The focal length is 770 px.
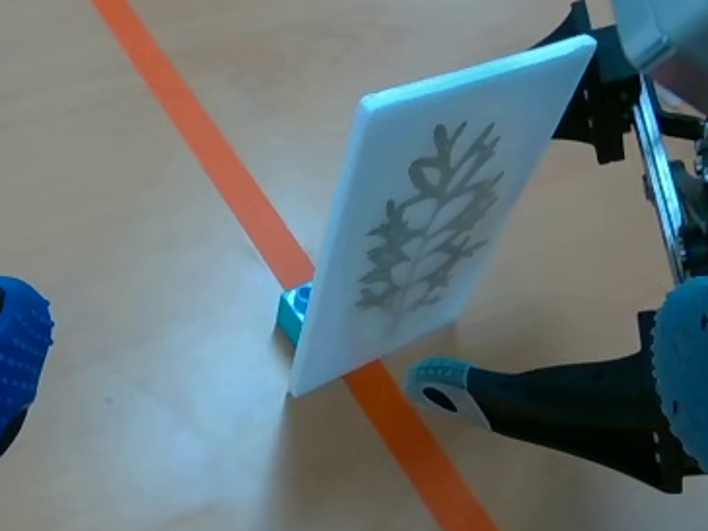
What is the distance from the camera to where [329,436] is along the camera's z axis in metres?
0.307

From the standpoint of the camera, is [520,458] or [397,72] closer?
[520,458]

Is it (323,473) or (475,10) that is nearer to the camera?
(323,473)

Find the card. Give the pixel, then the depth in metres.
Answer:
[432, 211], 0.251 metres

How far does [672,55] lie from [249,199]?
22.3 centimetres

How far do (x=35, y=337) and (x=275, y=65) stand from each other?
35.5 centimetres

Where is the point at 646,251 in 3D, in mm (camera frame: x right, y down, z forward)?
(149, -7, 405)

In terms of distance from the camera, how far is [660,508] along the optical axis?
31.8 cm

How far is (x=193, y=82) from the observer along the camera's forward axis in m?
0.414

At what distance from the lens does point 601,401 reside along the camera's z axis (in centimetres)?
22.3

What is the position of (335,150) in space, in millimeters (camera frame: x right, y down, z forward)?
(-10, -60, 404)

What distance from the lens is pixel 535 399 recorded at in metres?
0.235

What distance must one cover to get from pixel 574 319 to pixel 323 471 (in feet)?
0.479

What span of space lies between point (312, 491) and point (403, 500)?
1.41 inches

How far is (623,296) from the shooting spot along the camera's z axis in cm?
38.4

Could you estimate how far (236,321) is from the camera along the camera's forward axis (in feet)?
1.082

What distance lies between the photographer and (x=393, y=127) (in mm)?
204

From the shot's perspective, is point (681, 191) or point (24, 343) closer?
point (24, 343)
